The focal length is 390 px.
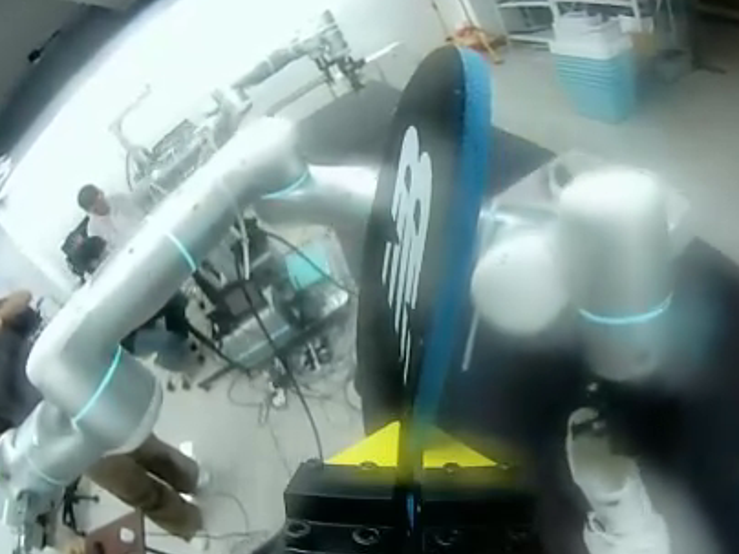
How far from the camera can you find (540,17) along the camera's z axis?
3744 millimetres

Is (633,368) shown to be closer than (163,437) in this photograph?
Yes

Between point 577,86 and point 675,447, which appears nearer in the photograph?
point 675,447

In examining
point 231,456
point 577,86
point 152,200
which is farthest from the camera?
point 577,86

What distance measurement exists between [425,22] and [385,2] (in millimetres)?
589

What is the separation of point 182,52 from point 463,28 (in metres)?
3.42

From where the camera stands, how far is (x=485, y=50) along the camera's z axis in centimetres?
420.0

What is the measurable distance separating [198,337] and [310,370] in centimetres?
76.8

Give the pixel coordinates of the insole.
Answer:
[419,244]

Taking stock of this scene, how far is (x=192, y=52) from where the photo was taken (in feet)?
10.87

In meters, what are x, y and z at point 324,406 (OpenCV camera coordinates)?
(-0.228, 0.626, 1.799)

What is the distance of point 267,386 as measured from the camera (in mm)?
2075

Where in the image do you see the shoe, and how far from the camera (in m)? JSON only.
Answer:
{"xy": [621, 520], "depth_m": 0.335}

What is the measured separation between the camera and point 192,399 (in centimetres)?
238.4

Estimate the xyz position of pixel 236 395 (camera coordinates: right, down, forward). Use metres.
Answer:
(-0.818, 0.709, 2.176)

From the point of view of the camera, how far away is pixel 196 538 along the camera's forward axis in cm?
157.8

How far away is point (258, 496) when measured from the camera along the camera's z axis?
5.302 feet

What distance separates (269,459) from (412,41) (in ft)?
15.03

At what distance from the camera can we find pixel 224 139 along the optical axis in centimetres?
153.3
